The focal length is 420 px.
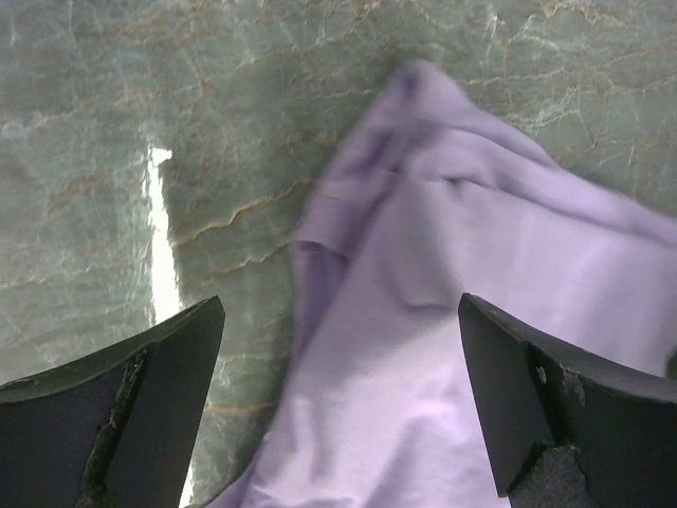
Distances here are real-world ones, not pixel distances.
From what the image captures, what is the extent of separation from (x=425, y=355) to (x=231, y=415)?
0.335 ft

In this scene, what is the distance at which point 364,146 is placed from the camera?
0.595ft

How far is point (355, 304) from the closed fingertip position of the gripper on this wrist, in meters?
0.032

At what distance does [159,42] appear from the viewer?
15.6cm

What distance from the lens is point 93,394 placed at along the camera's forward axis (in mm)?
73

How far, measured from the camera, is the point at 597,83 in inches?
7.93

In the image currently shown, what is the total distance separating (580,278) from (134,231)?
0.214 metres

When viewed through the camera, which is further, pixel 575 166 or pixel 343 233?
pixel 575 166

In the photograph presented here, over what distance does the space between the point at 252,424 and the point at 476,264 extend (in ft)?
0.450

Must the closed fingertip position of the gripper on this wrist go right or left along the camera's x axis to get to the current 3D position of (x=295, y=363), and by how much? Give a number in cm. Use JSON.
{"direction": "left", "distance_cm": 2.2}

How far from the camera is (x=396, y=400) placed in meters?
0.193

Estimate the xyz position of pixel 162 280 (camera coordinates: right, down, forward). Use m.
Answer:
(-0.080, 0.011, 0.181)

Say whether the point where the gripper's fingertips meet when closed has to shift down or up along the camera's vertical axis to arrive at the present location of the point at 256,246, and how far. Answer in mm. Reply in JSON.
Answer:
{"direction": "up", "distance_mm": 23}

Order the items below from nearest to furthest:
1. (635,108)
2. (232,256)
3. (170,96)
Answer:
(170,96), (232,256), (635,108)

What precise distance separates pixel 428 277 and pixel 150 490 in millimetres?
123

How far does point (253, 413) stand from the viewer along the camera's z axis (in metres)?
0.210

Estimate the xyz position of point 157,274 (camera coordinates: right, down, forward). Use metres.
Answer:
(-0.082, 0.008, 0.180)

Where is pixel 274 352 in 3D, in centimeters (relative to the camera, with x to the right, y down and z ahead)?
(-3.4, 4.8, 20.3)

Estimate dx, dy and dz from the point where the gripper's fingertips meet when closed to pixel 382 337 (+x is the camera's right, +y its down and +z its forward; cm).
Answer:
(1.8, 1.7, 3.1)

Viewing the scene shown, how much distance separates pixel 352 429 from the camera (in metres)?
0.195

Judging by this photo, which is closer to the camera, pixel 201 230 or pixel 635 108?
pixel 201 230

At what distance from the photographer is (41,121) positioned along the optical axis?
15.4cm

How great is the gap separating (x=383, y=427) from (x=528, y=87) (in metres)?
0.175

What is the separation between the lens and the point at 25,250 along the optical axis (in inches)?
6.49

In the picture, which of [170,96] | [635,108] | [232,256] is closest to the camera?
[170,96]

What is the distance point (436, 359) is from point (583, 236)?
0.321ft

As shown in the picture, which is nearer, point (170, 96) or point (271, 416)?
point (170, 96)
